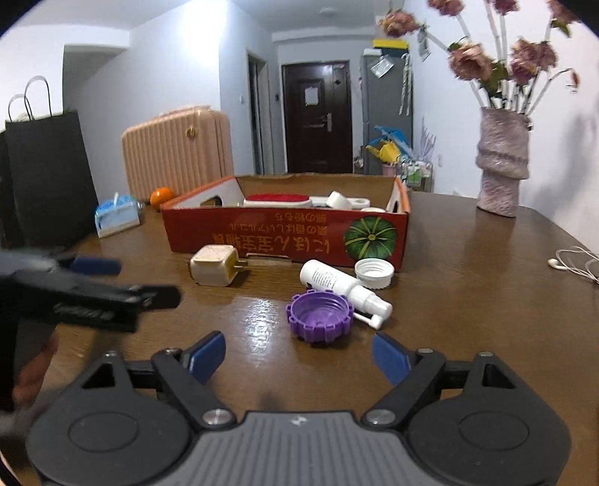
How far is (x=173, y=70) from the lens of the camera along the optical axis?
2276 mm

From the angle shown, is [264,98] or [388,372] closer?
[388,372]

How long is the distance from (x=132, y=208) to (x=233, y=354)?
0.479 m

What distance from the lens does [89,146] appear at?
9.549 feet

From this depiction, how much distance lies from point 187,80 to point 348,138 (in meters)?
2.880

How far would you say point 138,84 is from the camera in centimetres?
238.6

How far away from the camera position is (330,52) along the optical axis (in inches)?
141.71

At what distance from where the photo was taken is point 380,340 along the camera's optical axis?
123 millimetres

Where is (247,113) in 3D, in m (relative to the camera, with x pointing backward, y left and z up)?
(-3.117, 0.688, 2.014)

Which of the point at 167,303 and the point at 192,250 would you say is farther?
the point at 192,250

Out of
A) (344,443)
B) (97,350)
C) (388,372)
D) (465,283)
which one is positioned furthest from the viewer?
(465,283)

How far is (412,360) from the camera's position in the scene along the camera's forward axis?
95mm

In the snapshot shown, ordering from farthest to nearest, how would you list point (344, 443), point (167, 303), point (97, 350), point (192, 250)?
1. point (192, 250)
2. point (97, 350)
3. point (167, 303)
4. point (344, 443)

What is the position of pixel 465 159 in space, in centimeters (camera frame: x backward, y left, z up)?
(-119.4, -86.1, 57.9)

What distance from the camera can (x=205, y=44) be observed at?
82.41 inches

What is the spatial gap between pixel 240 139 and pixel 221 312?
3.287 metres

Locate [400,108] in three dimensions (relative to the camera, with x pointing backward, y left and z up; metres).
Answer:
(-2.501, -1.072, 1.745)

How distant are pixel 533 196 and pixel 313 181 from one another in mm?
670

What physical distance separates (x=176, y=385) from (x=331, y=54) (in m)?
5.114

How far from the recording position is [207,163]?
2.023ft

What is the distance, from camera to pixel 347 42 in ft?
11.228

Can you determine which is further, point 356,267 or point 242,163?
point 242,163

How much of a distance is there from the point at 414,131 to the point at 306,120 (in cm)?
246.7
